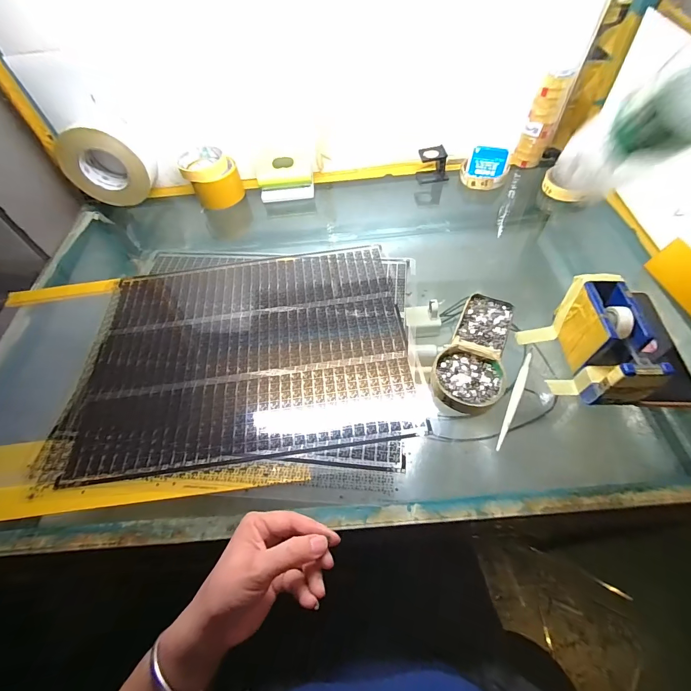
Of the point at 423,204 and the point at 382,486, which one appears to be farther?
the point at 423,204

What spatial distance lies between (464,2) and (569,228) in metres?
0.48

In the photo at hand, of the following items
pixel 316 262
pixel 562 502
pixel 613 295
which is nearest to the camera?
pixel 562 502

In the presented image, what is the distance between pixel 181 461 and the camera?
40.2 centimetres

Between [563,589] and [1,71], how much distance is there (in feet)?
5.53

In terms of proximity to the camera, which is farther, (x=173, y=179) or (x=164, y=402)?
(x=173, y=179)

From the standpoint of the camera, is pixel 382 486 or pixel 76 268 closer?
pixel 382 486

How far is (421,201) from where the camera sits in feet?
2.40

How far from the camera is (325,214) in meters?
0.80

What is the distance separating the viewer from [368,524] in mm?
356

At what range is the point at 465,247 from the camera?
860mm

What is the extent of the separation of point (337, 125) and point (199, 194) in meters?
0.29

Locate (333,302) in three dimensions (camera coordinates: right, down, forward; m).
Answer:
(-0.017, -0.063, 0.517)

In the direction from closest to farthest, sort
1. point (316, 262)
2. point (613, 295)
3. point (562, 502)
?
point (562, 502) < point (613, 295) < point (316, 262)

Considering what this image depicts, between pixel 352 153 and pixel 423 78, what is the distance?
7.40 inches

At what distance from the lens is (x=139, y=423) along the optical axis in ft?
1.42

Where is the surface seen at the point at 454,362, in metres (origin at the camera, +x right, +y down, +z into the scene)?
(0.134, 0.021, 0.435)

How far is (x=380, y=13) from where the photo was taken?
622 mm

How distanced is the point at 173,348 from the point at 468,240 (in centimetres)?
69.7

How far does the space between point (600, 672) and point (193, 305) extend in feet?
4.45

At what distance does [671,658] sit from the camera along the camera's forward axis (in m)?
0.84

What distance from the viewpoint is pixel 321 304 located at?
1.699 feet

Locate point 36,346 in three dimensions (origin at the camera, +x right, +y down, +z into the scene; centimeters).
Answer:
(-47.1, 0.1, 53.9)
